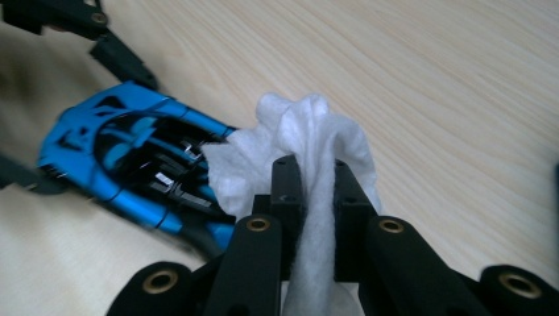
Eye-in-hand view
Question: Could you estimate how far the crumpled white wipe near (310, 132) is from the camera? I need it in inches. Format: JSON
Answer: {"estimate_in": 4.1}

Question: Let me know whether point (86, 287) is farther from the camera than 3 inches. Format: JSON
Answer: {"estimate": true}

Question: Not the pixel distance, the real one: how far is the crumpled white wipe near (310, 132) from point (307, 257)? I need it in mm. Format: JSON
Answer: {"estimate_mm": 46}

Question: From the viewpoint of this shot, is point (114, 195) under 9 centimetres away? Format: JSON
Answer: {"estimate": false}

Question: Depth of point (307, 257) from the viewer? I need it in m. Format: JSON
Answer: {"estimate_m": 0.075}

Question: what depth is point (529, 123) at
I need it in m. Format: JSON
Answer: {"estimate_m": 0.202}

